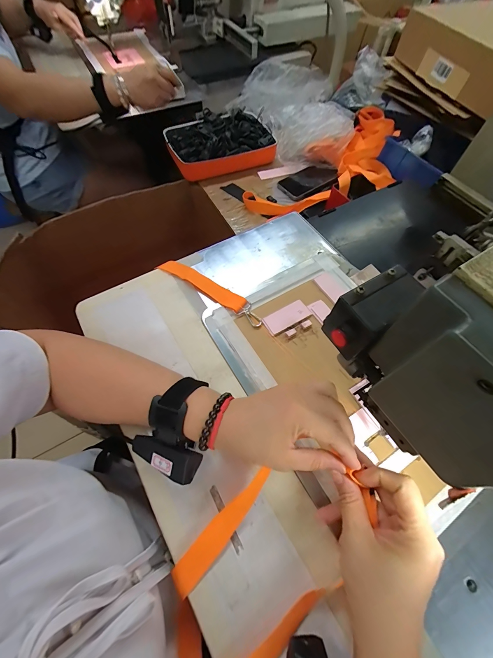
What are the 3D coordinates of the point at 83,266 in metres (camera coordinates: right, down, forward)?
(-0.377, -0.144, 0.633)

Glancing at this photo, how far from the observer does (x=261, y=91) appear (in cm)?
84.0

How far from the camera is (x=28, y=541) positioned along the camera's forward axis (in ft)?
0.632

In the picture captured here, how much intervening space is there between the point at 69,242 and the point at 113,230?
10.4 centimetres

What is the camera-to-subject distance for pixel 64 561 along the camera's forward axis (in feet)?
0.661

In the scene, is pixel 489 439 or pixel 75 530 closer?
pixel 489 439

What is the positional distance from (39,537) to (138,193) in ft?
2.242

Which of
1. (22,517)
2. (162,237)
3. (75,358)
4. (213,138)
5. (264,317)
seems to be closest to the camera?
(22,517)

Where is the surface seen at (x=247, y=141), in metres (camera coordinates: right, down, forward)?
(0.004, -0.479, 0.697)

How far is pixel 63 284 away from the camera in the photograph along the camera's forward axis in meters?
0.608

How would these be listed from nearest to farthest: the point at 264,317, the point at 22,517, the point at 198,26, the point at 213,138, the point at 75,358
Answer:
the point at 22,517, the point at 75,358, the point at 264,317, the point at 213,138, the point at 198,26

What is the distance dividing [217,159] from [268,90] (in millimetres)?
379

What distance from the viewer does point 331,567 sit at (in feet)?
0.894

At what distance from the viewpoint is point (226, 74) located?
0.879 m

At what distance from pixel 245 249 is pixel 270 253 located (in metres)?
0.043

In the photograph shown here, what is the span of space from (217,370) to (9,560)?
9.37 inches

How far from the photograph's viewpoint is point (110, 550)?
0.756ft

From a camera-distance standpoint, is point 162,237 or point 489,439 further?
point 162,237

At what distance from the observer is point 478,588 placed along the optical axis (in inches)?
10.43

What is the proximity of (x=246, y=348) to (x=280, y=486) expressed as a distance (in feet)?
0.550

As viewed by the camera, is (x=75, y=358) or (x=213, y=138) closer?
(x=75, y=358)

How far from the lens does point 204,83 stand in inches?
33.67

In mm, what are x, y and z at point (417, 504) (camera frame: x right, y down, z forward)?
(135, 139, 217)
